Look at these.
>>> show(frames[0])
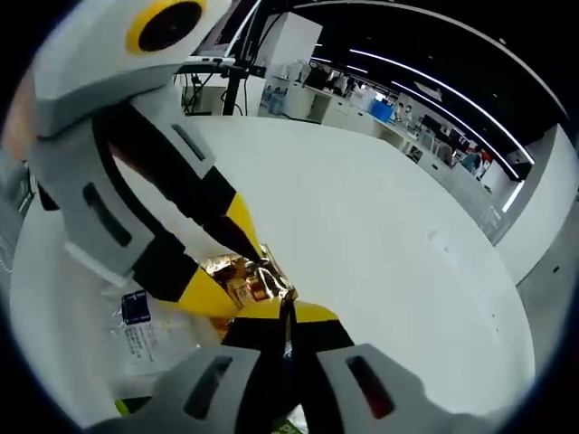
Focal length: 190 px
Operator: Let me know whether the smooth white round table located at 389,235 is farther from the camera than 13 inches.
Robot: no
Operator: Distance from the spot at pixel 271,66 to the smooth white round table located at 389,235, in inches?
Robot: approx. 168.2 inches
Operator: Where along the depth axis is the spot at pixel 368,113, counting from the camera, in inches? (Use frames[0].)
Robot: approx. 80.3 inches
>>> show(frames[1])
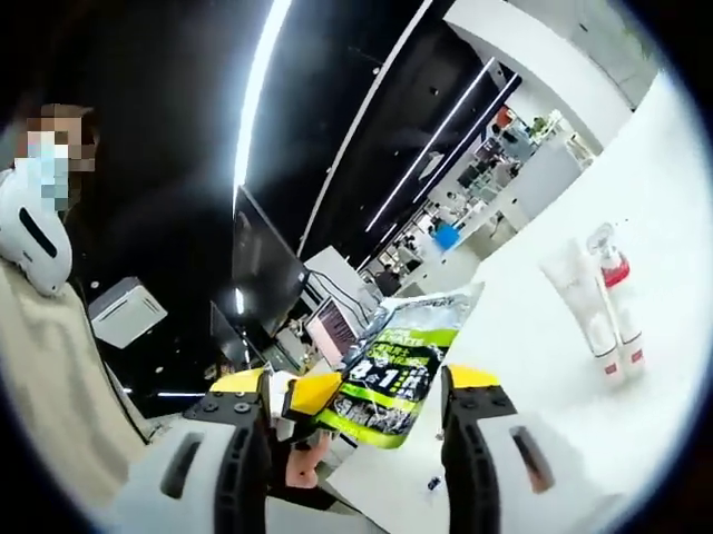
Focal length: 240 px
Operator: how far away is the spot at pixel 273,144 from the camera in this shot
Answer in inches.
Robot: approx. 81.8 inches
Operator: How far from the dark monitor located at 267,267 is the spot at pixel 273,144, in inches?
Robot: approx. 77.3 inches
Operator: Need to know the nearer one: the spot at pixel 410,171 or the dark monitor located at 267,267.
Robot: the dark monitor located at 267,267
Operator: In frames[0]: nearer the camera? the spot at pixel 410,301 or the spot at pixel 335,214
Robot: the spot at pixel 410,301
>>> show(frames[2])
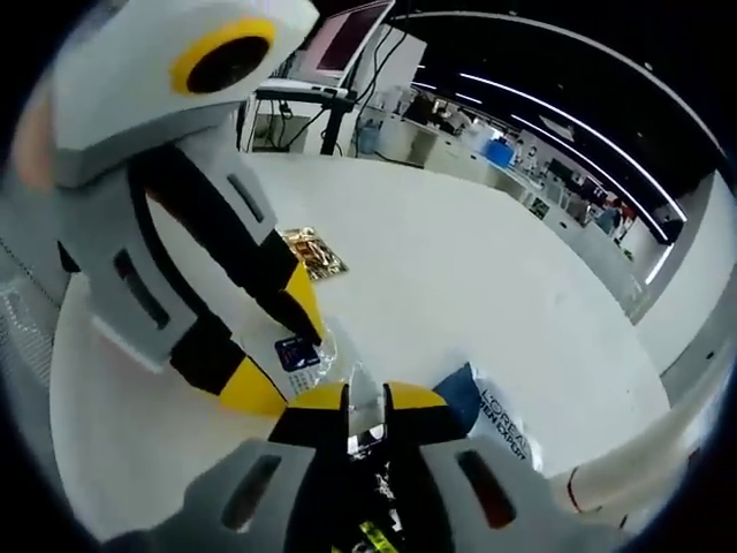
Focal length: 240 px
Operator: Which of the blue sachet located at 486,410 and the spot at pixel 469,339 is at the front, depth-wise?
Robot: the blue sachet located at 486,410
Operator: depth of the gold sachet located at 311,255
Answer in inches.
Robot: approx. 7.9 inches
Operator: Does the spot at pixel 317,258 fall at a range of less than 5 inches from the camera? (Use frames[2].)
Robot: no
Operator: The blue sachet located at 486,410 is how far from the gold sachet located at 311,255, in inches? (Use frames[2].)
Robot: approx. 7.2 inches
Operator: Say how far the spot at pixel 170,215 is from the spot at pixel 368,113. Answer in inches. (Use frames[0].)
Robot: approx. 101.5 inches
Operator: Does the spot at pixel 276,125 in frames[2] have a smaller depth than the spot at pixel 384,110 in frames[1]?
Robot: yes
